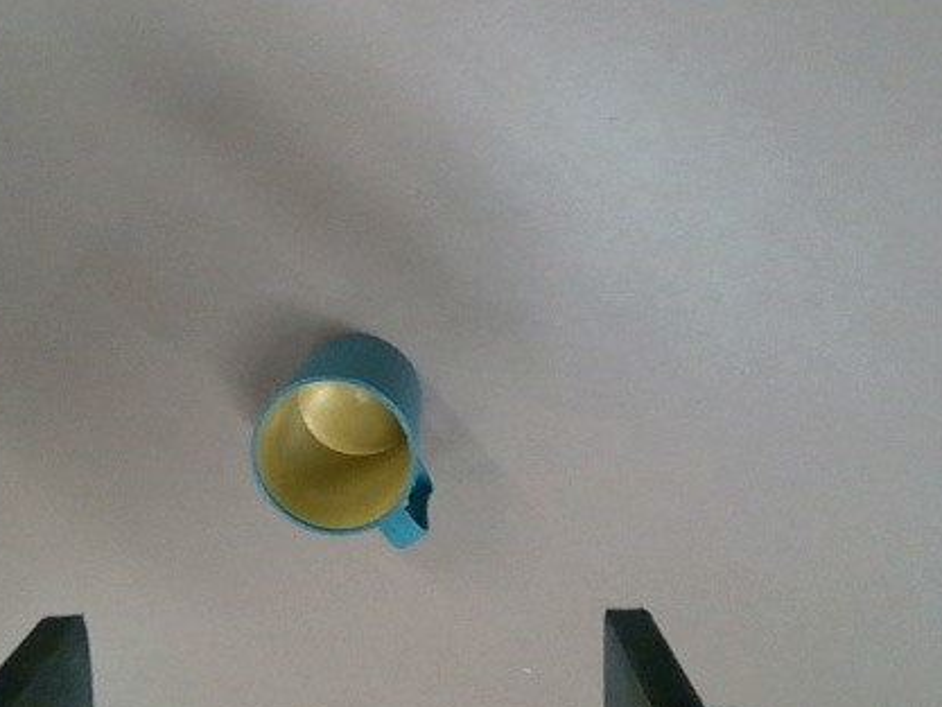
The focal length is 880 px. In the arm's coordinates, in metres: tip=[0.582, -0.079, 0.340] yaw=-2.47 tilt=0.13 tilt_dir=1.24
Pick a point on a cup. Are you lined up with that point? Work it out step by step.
Cup: pixel (337, 439)
Spot straight below the gripper: (444, 303)
Error right in the picture ≈ -0.063 m
Error up in the picture ≈ -0.079 m
Picture right, in the arm's axes = (cos(yaw), sin(yaw)) = (cos(-2.47), sin(-2.47)) = (-0.783, -0.622)
Picture up, in the arm's axes = (-sin(yaw), cos(yaw)) = (0.622, -0.783)
Move = error right · picture right + error up · picture up = -0.063 · (-0.783, -0.622) + (-0.079) · (0.622, -0.783) = (0.000, 0.101) m
Goal = tip + move = (0.582, -0.079) + (0.000, 0.101) = (0.582, 0.022) m
Distance to move = √(0.000² + 0.101²) = 0.101 m
Lined up (within 0.02 m)? 0.101 ≥ 0.02, so no
